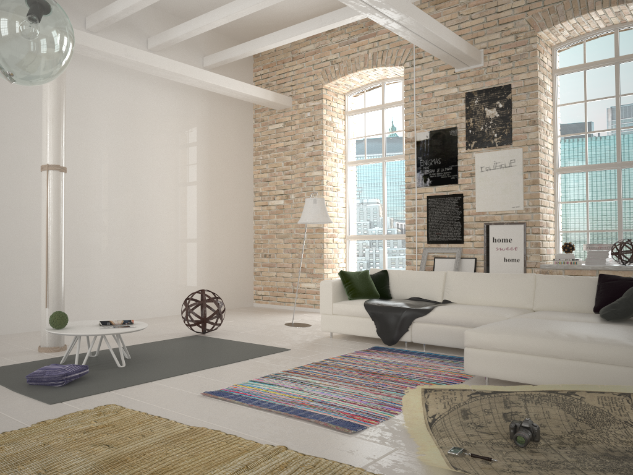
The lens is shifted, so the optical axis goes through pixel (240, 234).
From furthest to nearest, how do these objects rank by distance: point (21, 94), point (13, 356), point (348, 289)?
point (21, 94) → point (348, 289) → point (13, 356)

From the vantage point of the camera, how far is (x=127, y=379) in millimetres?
4391

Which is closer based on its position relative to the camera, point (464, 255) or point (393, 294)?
point (393, 294)

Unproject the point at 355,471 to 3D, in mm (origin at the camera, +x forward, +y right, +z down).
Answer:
(2577, 536, 1107)

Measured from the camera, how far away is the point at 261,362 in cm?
508

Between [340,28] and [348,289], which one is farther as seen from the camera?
[340,28]

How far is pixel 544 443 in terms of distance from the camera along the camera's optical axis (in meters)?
2.95

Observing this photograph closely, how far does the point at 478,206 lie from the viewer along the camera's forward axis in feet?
23.9

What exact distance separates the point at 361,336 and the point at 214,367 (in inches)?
92.8

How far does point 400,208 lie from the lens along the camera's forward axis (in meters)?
8.85

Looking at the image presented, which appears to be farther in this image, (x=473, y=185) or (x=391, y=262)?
(x=391, y=262)

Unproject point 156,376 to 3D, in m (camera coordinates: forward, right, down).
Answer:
(4.47, -0.69, 1.15)

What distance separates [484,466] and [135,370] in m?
2.93

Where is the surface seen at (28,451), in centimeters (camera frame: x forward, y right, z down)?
(284, -109, 112)

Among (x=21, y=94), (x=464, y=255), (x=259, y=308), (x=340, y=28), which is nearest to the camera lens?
(x=21, y=94)

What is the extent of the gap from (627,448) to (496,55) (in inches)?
224

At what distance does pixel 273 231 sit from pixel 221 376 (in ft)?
17.9

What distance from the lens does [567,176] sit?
23.7 feet

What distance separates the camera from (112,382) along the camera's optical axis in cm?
429

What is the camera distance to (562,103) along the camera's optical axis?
7277 mm

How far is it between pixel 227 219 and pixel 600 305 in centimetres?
584

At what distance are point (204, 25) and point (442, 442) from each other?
6.26 metres

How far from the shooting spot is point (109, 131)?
7.91 m
